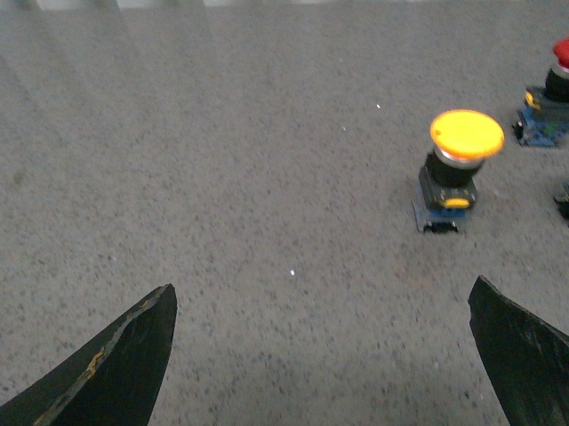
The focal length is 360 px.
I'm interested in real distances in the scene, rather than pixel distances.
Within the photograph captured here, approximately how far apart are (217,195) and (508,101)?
295 mm

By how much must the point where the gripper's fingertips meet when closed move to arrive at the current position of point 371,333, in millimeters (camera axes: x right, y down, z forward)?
(39, 42, 94)

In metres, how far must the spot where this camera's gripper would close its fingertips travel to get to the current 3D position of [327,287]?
0.119

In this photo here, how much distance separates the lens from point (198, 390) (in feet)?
0.597

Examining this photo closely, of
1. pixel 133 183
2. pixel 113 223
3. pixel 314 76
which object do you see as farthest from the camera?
pixel 314 76

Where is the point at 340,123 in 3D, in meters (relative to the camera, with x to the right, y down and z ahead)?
(0.054, -0.090, 0.336)

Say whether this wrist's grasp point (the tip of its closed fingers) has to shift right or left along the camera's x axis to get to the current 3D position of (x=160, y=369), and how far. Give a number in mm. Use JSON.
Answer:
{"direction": "left", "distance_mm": 41}

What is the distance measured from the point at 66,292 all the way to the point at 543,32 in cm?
58.5

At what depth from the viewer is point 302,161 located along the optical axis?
30.1cm

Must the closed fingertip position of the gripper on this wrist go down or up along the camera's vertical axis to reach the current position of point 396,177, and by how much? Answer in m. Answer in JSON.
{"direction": "up", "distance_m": 0.054}

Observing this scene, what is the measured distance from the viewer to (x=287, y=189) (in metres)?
0.279

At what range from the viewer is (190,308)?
0.214 m

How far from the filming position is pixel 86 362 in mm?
68

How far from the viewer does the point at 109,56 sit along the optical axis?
488 mm

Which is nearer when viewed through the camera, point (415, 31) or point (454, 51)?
point (454, 51)

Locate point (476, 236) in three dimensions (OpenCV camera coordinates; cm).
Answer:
(12.9, 1.2, 23.6)

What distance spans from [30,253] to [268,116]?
0.760ft

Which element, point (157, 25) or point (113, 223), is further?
point (157, 25)

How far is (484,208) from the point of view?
0.830 ft

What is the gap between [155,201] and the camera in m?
0.280

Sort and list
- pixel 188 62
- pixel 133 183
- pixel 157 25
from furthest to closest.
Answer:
pixel 157 25, pixel 188 62, pixel 133 183

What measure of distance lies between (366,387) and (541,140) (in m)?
0.254

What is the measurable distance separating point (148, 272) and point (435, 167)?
0.647ft

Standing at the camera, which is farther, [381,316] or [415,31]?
[415,31]

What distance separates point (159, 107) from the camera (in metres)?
0.381

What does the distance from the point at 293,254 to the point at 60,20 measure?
0.653 metres

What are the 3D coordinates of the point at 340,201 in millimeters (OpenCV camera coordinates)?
(42, -12, 265)
